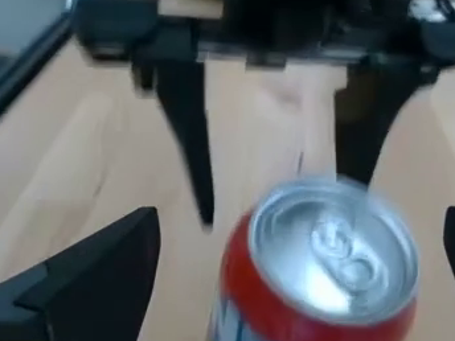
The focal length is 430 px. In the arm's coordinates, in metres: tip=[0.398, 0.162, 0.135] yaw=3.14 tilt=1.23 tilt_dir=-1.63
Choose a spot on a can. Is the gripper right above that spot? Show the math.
Can: at (312, 311)
Where the gripper would land: (287, 273)
Gap right in the image ≈ 0.007 m
Gap up in the image ≈ -0.010 m
Image right, in the arm's axes = (cos(yaw), sin(yaw)) = (cos(3.14), sin(3.14)) = (-1.000, 0.002)
Image up, in the arm's axes = (-sin(yaw), cos(yaw)) = (-0.002, -1.000)
Move = gap right × image right + gap up × image up = 0.007 × (-1.000, 0.002) + (-0.010) × (-0.002, -1.000) = (-0.007, 0.010) m
Goal = tip + move = (0.398, 0.162) + (-0.007, 0.010) = (0.391, 0.172) m
Distance to move = √((-0.007)² + 0.010²) = 0.012 m
Lined up (within 0.02 m)? 0.012 < 0.02, so yes
